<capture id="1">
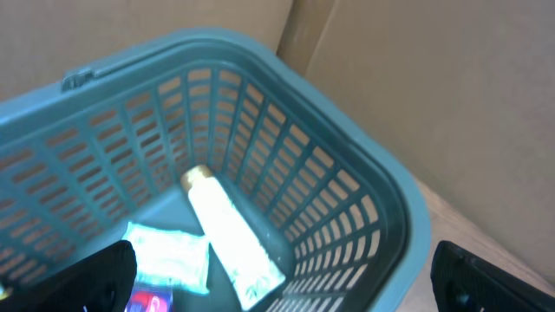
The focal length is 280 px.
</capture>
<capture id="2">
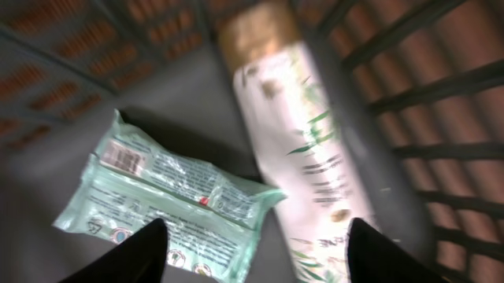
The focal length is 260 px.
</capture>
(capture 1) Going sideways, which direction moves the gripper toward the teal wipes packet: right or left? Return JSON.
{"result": "left"}
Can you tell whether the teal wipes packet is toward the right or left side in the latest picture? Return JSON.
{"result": "left"}
